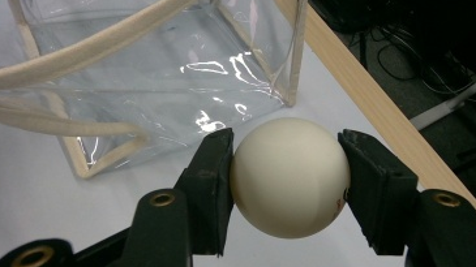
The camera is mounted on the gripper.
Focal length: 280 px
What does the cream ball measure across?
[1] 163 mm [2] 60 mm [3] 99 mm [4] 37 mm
[4]
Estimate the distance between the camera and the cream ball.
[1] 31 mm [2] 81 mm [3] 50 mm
[2]
